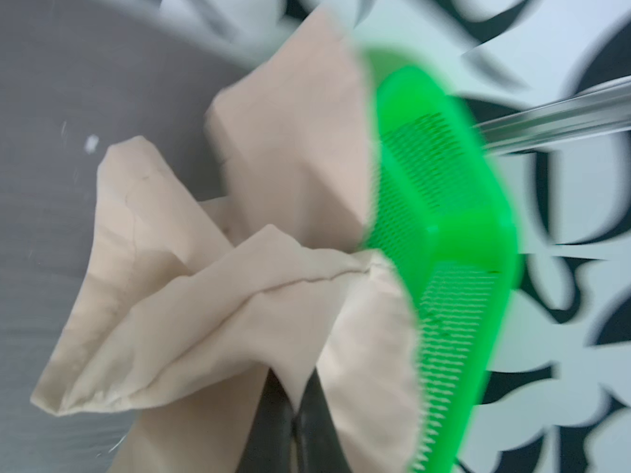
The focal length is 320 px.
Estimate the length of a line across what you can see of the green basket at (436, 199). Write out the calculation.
Real size ≈ 31.5 cm
Opposite edges: (406, 64), (475, 405)
Size in pixels = sqrt((475 - 406)^2 + (405 - 64)^2) = 348 px
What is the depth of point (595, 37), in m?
0.28
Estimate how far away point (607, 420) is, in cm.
30.4
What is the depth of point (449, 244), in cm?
42.3
